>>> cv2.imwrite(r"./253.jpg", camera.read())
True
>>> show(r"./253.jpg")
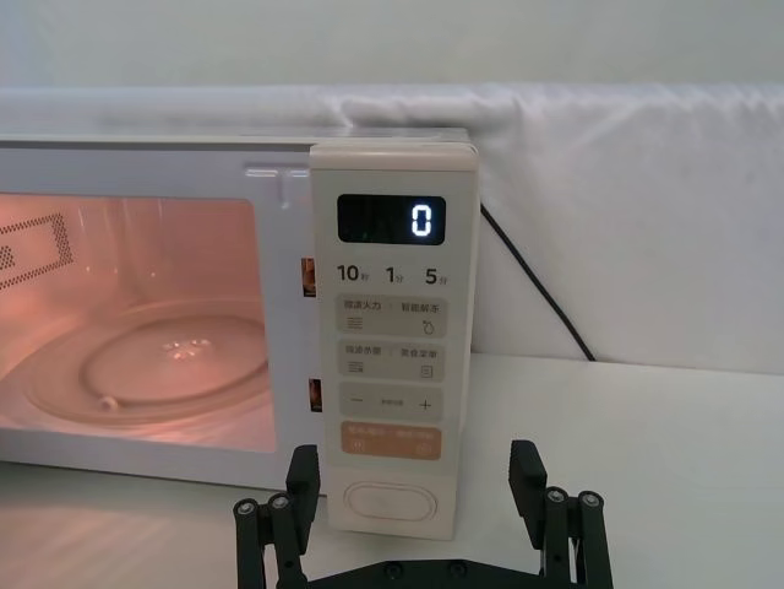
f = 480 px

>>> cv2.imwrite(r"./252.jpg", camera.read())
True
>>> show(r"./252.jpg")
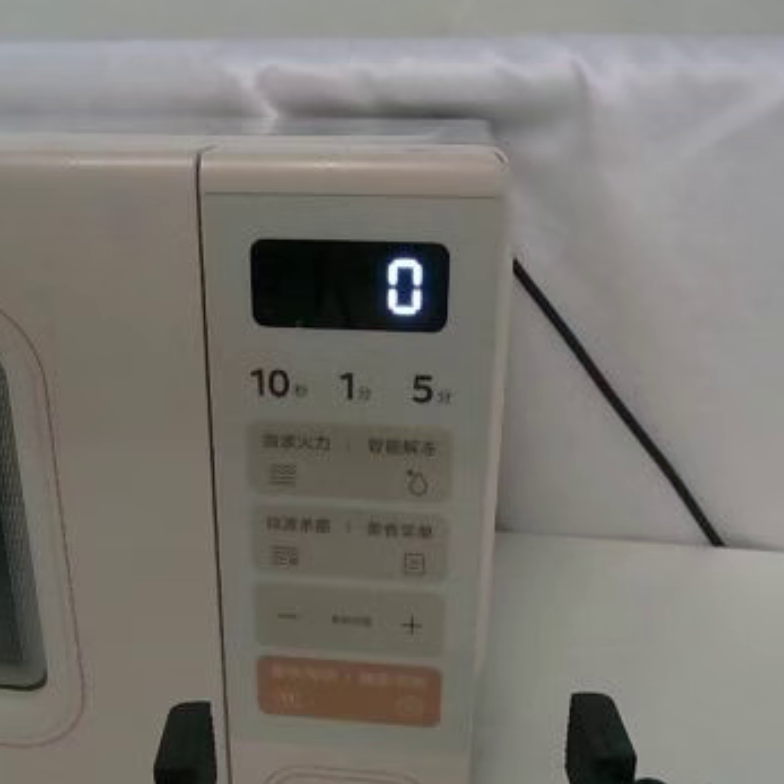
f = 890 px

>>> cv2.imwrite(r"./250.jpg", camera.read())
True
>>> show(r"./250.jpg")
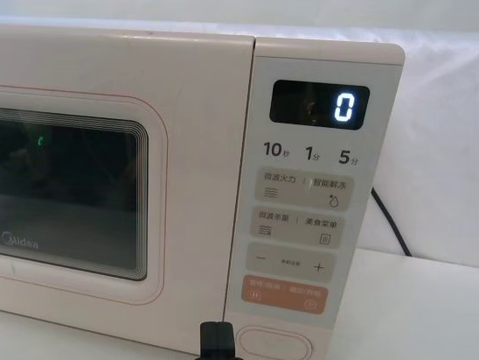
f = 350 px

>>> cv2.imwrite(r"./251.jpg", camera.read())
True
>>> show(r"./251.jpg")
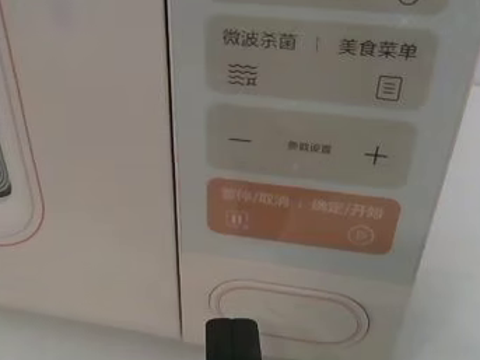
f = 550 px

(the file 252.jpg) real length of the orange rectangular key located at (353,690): 0.057 meters
